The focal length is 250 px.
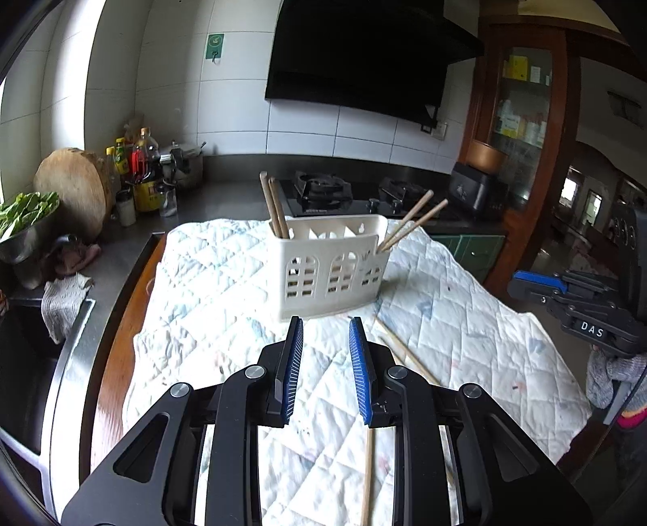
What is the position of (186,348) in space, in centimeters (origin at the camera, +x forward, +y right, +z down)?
(29.9, -19.9, 12.4)

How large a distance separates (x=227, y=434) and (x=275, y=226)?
0.822 ft

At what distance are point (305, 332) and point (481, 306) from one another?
38.2 centimetres

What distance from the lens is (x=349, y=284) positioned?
38.5cm

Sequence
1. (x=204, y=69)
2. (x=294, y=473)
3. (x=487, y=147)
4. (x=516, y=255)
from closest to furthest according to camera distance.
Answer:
(x=294, y=473)
(x=204, y=69)
(x=487, y=147)
(x=516, y=255)

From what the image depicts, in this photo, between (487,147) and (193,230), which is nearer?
(193,230)

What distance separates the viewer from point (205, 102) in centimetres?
83.8

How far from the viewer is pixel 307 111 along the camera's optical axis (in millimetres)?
1001

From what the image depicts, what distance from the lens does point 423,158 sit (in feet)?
4.273

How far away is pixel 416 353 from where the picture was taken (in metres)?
0.350

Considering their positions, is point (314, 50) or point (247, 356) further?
point (314, 50)

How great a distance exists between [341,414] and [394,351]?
133 millimetres

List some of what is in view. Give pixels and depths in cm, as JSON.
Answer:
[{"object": "white slotted plastic utensil holder", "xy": [329, 269], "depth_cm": 35.0}, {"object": "white quilted cloth", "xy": [210, 291], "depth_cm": 40.8}]

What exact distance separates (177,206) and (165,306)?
0.540 meters

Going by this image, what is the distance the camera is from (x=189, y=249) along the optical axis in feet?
1.655

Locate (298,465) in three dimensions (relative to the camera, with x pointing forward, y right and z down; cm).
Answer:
(19.7, -2.9, 21.5)

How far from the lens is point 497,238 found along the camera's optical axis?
1.063m

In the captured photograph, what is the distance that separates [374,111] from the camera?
3.348 feet
